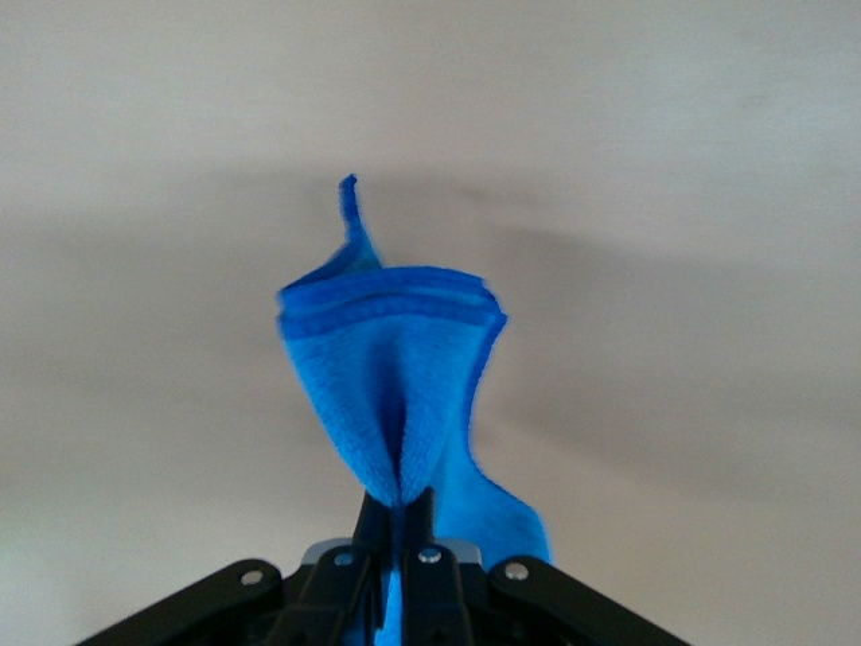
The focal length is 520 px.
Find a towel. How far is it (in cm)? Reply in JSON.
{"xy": [386, 343], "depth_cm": 14.0}
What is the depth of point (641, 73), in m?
0.272
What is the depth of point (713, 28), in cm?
25.9
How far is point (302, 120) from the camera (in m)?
0.321
